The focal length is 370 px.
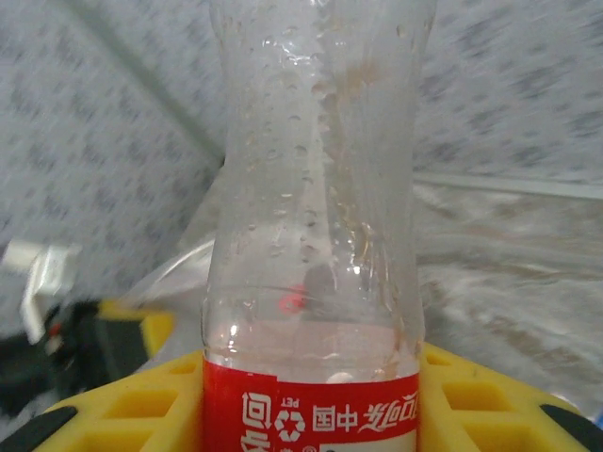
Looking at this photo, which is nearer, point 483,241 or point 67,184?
point 483,241

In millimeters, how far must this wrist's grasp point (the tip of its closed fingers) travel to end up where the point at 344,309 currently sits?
35

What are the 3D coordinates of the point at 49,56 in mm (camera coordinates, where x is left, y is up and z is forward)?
(420, 282, 604)

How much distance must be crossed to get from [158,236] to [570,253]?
2.489 ft

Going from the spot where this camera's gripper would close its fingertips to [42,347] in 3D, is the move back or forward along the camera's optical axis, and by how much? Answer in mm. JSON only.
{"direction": "forward", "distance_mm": 185}

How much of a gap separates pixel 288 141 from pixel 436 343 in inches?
18.37

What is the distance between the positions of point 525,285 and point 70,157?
753mm

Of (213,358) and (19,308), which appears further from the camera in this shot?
(19,308)

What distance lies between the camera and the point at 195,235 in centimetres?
79.3

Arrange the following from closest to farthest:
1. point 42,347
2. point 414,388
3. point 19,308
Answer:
point 414,388 → point 42,347 → point 19,308

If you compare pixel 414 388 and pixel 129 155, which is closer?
pixel 414 388

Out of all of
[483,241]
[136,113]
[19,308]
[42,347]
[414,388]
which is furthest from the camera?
[136,113]

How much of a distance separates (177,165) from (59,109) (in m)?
0.26

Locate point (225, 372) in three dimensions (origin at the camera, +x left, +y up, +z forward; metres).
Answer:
(0.013, -0.025, 0.063)

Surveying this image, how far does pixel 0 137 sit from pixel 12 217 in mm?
128

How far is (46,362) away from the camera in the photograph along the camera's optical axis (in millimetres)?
277

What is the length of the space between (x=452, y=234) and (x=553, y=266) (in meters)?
0.13

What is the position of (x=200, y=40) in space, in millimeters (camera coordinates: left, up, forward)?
(163, 297, 582)

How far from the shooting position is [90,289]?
723mm

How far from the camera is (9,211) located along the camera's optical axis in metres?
0.59

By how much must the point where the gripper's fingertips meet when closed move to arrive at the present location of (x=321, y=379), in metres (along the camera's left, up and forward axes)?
(-0.002, 0.011, -0.036)

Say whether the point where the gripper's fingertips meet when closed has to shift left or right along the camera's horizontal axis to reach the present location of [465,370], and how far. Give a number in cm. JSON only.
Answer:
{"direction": "right", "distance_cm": 3.3}

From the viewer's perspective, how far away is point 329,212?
0.245 feet

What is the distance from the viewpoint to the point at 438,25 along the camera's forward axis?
0.40m

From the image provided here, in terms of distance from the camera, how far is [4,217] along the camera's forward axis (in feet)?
1.94

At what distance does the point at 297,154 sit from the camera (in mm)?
80

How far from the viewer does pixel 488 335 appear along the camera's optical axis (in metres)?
0.46
